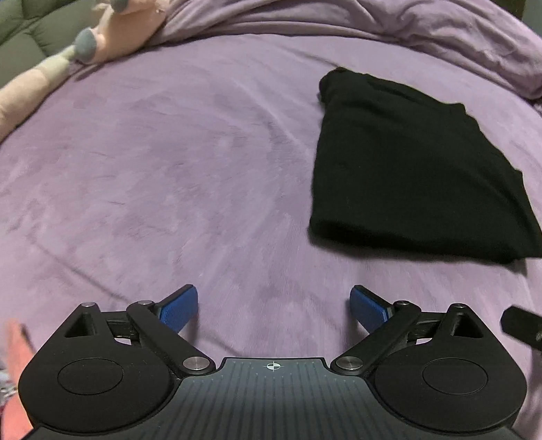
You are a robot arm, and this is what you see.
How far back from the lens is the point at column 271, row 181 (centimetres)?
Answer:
It's 22.3 centimetres away.
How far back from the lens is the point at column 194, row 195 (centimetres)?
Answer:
It's 21.9 centimetres away.
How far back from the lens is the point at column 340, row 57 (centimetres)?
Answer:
It's 39.5 centimetres away.
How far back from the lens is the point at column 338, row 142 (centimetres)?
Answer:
It's 22.1 centimetres away.
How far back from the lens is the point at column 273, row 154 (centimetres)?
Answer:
It's 24.4 centimetres away.
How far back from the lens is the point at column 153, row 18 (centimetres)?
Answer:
It's 45.2 centimetres away.
